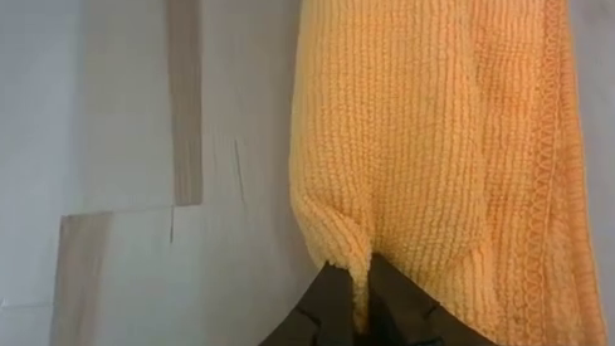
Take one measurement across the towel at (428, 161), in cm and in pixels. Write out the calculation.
Real span ≈ 8.0 cm
Endpoints: (291, 161), (582, 161)
Apparent span = 582 - 291 = 291 px
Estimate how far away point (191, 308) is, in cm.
10.9
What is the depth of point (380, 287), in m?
0.085
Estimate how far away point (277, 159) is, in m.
0.119
